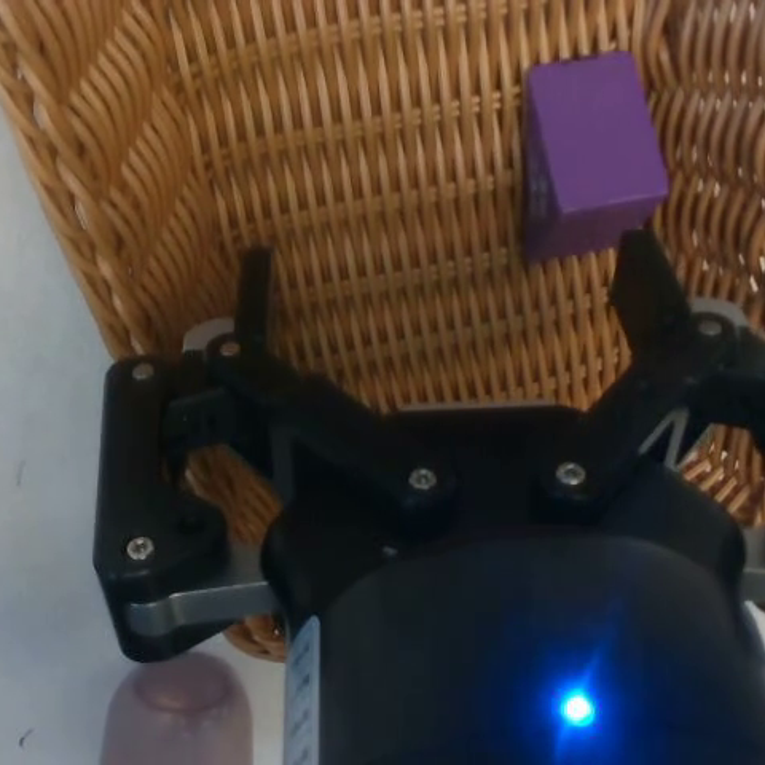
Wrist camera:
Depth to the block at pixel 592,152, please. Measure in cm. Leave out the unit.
27.1
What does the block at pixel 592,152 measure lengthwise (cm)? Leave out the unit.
5.7
